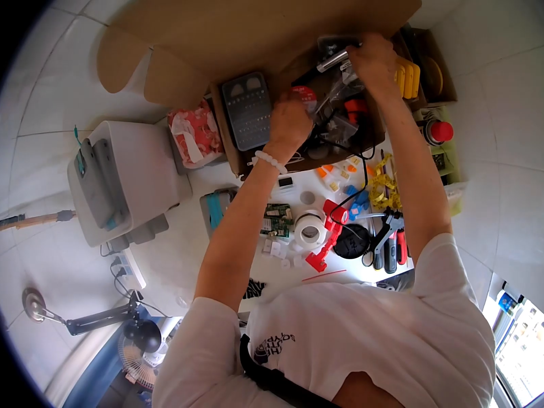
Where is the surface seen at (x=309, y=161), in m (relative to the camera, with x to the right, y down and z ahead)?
(0.073, -0.085, 0.404)

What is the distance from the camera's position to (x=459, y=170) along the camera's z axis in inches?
12.96

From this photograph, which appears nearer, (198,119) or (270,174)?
(270,174)

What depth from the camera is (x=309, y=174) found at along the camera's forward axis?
447 millimetres

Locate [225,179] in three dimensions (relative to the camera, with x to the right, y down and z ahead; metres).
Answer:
(-0.108, -0.056, 0.474)

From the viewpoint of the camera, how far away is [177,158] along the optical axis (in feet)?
1.493

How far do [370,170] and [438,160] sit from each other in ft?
0.615

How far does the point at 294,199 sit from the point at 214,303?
306mm

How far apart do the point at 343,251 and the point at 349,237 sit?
0.039 m

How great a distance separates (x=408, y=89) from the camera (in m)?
0.266

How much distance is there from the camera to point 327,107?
40.1cm

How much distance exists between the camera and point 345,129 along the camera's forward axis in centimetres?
37.0

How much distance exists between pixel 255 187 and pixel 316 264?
262 millimetres

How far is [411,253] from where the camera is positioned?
255 mm

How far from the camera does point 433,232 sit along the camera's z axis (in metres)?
0.216

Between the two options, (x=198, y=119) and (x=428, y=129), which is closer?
(x=428, y=129)

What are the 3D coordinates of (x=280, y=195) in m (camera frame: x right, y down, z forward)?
(0.019, -0.020, 0.466)

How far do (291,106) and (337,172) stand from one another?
0.608 ft

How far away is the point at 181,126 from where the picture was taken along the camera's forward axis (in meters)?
0.356

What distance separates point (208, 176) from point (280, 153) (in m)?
0.241
